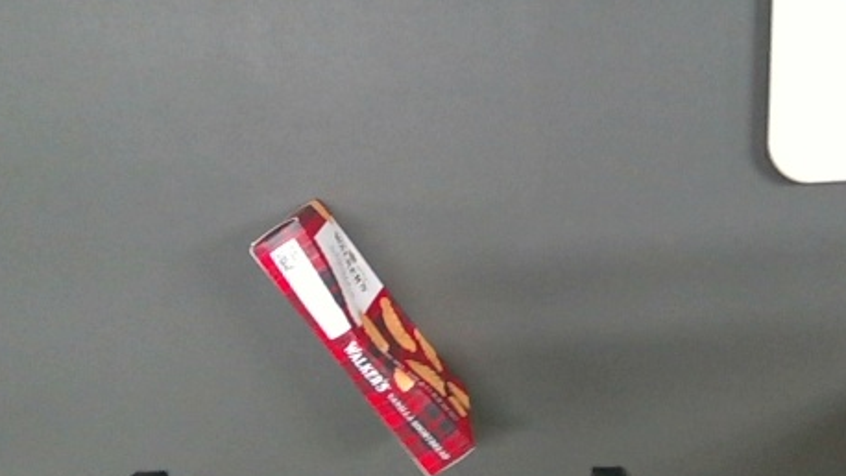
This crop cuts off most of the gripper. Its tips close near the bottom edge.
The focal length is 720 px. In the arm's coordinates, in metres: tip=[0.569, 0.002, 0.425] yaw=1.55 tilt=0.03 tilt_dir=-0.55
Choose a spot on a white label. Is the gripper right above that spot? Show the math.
White label: pixel (289, 257)
Going straight down, the gripper lands at: (417, 209)
Error right in the image ~ -0.085 m
Error up in the image ~ -0.017 m
Image right, in the arm's axes = (cos(yaw), sin(yaw)) = (cos(1.55), sin(1.55)) = (0.021, 1.000)
Image up, in the arm's axes = (-sin(yaw), cos(yaw)) = (-1.000, 0.021)
Move = error right * image right + error up * image up = -0.085 * (0.021, 1.000) + (-0.017) * (-1.000, 0.021) = (0.015, -0.085) m
Target = tip + move = (0.569, 0.002) + (0.015, -0.085) = (0.584, -0.083) m
Length of the move = sqrt(0.015**2 + (-0.085)**2) = 0.086 m
Lined up (within 0.02 m)? 0.086 >= 0.02, so no
